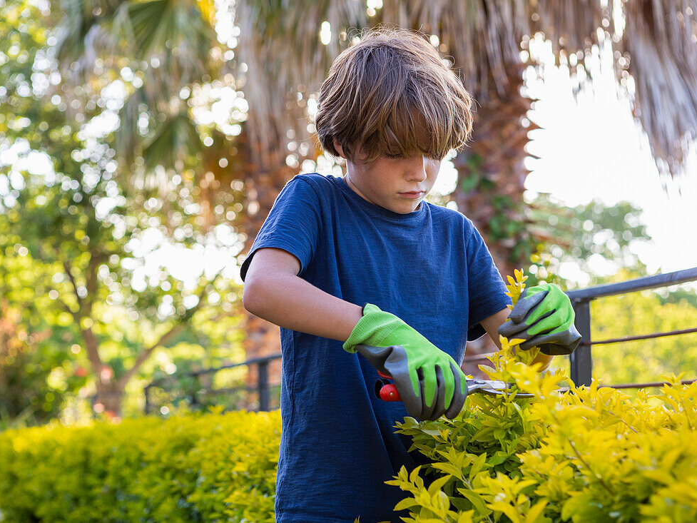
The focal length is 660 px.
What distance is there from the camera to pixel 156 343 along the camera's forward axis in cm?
1272

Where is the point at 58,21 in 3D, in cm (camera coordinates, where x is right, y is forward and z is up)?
(-413, 946, 342)

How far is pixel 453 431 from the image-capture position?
121 cm

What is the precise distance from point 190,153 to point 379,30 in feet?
20.9

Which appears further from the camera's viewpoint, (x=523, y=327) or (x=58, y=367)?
(x=58, y=367)

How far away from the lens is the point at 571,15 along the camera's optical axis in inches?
186

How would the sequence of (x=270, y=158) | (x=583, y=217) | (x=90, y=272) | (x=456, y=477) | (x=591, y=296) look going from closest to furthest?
(x=456, y=477) → (x=591, y=296) → (x=270, y=158) → (x=90, y=272) → (x=583, y=217)

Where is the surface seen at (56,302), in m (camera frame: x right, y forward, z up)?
(-5.66, 12.86, -0.79)

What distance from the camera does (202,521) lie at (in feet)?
9.81

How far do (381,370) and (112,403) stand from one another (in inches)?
488

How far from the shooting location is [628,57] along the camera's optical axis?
510cm

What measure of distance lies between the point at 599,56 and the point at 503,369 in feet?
15.0

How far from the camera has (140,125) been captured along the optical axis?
8355 millimetres

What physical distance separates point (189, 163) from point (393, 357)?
7319 mm

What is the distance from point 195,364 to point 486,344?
23.9 metres

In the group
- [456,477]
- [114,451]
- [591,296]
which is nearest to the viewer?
[456,477]

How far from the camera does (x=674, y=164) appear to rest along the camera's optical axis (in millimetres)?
5075

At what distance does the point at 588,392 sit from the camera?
3.87ft

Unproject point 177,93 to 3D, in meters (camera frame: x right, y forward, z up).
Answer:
(-1.90, 7.34, 1.86)

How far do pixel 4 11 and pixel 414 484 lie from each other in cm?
1332

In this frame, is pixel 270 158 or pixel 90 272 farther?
pixel 90 272

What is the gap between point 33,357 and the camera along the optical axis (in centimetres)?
1192

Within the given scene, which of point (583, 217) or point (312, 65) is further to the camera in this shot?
point (583, 217)
